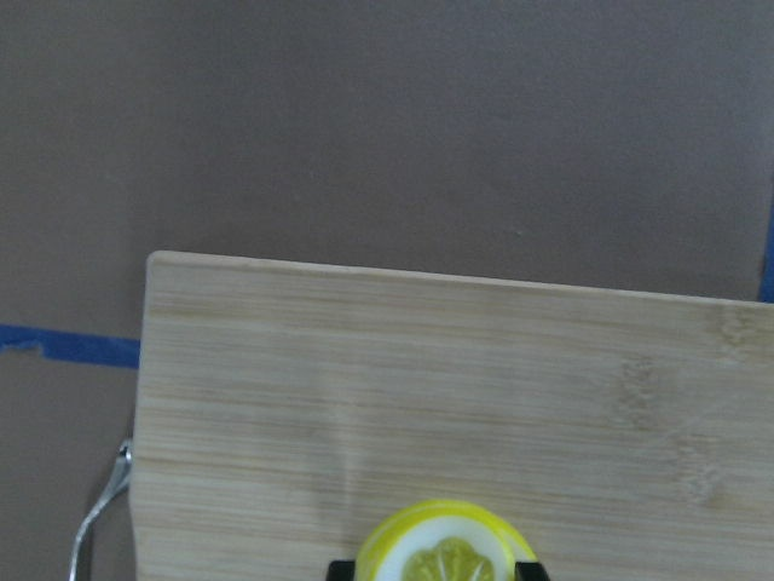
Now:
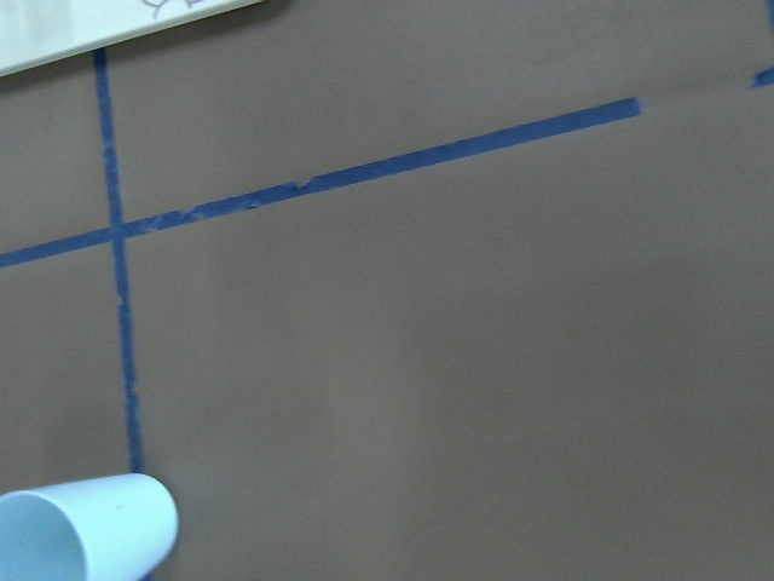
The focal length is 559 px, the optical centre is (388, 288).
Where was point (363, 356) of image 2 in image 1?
out of view
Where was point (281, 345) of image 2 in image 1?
out of view
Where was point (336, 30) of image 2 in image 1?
out of view
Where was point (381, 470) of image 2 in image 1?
out of view
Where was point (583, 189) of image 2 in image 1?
out of view
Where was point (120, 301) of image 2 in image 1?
out of view
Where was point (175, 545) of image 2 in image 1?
out of view
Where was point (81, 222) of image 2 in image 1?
out of view
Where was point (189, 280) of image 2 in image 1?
out of view
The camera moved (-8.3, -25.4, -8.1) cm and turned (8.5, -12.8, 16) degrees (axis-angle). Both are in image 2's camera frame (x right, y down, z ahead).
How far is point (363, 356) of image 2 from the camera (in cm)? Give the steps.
Match in image 1: out of view, so can't triangulate
Depth ≈ 32.2 cm
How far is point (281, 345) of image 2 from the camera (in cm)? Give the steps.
Match in image 1: out of view, so can't triangulate
Depth ≈ 33.5 cm
